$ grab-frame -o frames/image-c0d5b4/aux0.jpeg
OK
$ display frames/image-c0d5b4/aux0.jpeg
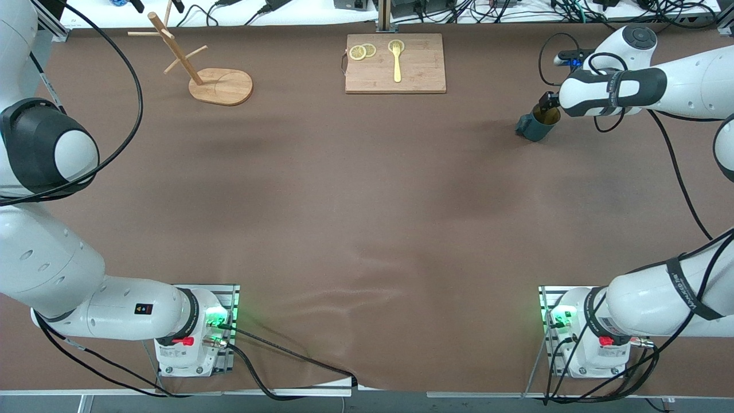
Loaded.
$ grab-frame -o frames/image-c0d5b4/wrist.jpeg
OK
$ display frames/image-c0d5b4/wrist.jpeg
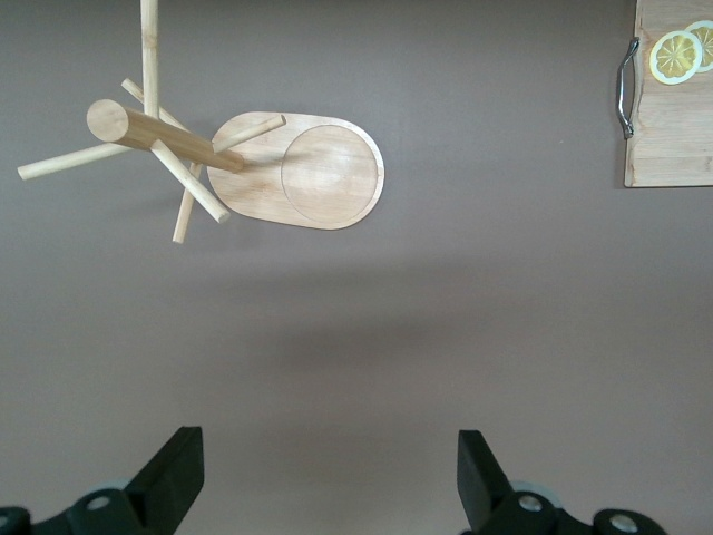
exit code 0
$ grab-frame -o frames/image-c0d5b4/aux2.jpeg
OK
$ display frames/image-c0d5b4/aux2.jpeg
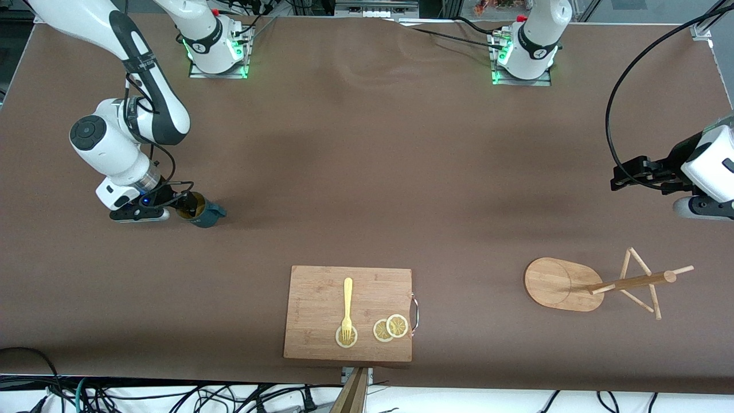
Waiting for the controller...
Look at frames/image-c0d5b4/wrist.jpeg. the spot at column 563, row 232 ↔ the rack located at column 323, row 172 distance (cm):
32.0
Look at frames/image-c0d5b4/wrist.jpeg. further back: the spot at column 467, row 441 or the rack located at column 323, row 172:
rack located at column 323, row 172
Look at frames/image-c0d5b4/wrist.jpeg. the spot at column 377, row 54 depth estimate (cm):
52.1
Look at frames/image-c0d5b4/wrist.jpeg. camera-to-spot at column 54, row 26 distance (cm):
50.7
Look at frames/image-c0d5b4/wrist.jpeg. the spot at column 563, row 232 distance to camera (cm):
56.2
